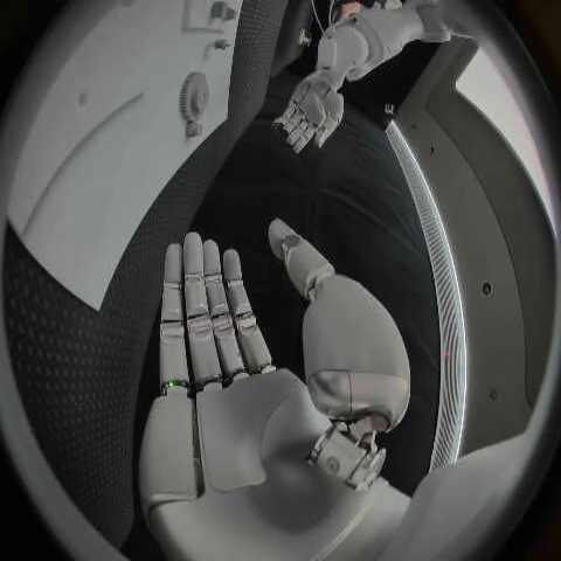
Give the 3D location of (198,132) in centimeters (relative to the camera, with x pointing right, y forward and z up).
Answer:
(-12.4, 18.9, 18.7)

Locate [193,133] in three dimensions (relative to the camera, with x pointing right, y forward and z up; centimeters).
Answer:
(-12.9, 18.4, 18.2)

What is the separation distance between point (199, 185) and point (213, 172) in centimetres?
6.9

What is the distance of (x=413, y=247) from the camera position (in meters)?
0.960

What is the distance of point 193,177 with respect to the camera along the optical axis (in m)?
0.253

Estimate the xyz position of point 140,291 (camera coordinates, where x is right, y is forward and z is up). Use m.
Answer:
(-0.207, 0.186, -0.015)

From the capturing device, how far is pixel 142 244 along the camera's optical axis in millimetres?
168

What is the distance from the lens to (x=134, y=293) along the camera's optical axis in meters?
0.172

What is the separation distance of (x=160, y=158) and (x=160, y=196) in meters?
0.051

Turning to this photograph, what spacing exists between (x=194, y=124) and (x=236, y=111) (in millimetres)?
223

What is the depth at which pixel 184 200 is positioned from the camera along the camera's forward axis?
0.249m

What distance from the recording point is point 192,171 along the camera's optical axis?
9.44 inches

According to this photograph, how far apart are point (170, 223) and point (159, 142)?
0.397 feet

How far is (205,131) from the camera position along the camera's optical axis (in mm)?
215

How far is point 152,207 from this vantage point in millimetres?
169

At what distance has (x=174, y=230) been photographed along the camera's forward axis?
24.8cm
